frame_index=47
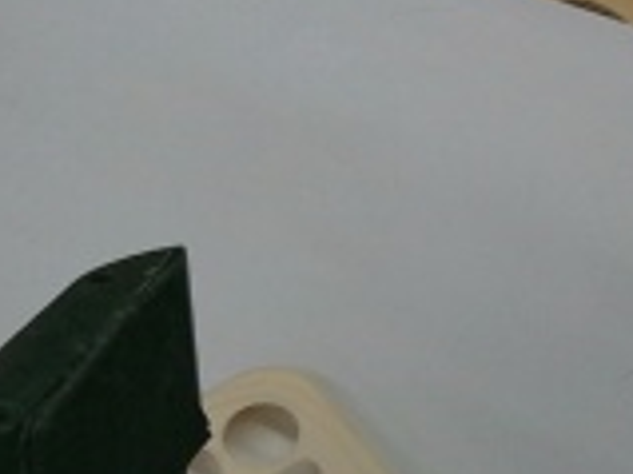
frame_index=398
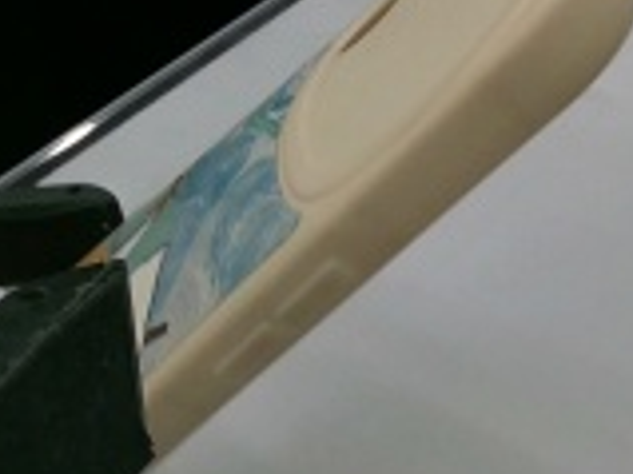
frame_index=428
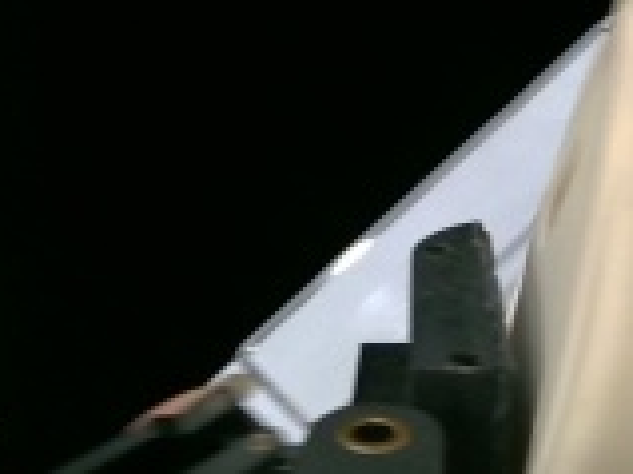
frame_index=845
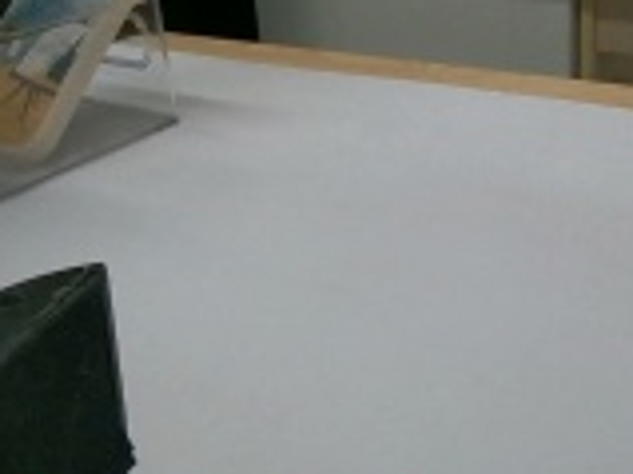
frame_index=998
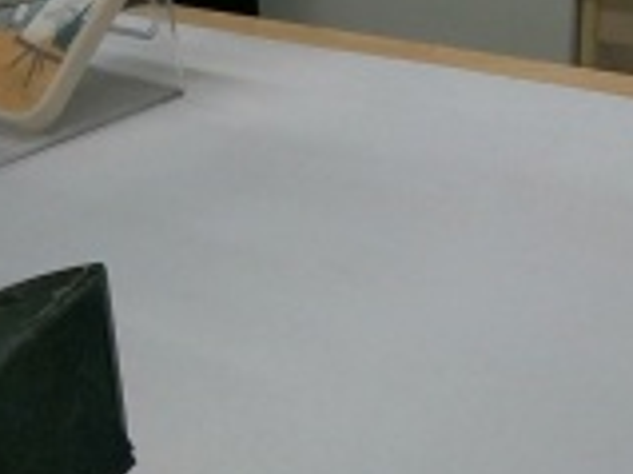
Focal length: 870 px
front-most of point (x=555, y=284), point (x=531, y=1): Point (x=555, y=284)
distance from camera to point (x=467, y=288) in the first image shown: 25.4 cm
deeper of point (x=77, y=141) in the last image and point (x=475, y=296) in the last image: Point (x=77, y=141) in the last image
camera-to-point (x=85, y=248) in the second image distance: 22.5 cm
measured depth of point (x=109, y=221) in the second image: 21.9 cm
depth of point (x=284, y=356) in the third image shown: 50.1 cm
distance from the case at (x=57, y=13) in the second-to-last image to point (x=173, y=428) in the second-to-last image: 29.1 cm
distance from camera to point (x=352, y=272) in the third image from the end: 53.5 cm
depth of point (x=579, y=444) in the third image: 6.0 cm
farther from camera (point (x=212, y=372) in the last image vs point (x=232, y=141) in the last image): Point (x=232, y=141) in the last image
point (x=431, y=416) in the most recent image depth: 24.4 cm
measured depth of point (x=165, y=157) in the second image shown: 50.2 cm
